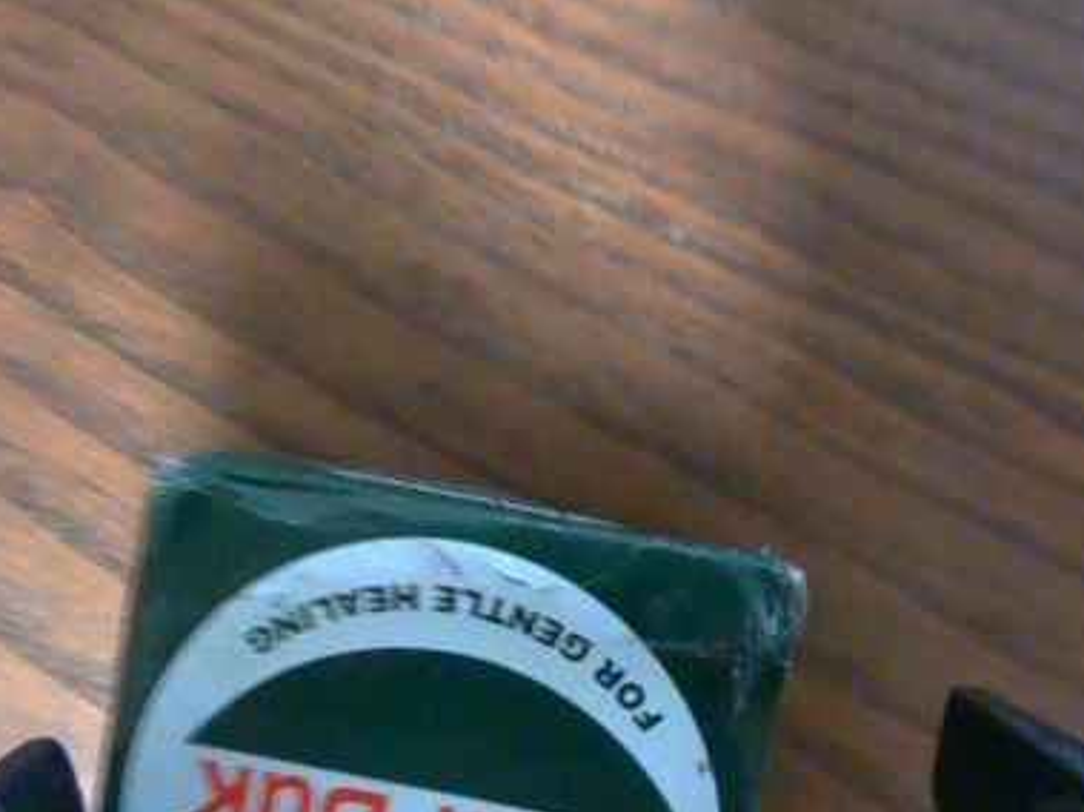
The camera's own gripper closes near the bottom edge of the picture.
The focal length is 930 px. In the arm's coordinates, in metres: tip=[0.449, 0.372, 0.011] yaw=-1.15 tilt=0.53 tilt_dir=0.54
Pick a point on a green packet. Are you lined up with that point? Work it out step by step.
Green packet: at (450, 687)
Where the gripper would land: (476, 799)
Gap right in the image ≈ -0.002 m
Gap up in the image ≈ 0.013 m
Image right, in the arm's axes = (cos(yaw), sin(yaw)) = (cos(-1.15), sin(-1.15)) = (0.408, -0.913)
Image up, in the arm's axes = (-sin(yaw), cos(yaw)) = (0.913, 0.408)
Move = gap right · image right + gap up · image up = -0.002 · (0.408, -0.913) + 0.013 · (0.913, 0.408) = (0.011, 0.007) m
New position = tip + move = (0.449, 0.372) + (0.011, 0.007) = (0.460, 0.379) m
Length of the move = √(0.011² + 0.007²) = 0.013 m
Lined up (within 0.02 m)? 0.013 < 0.02, so yes
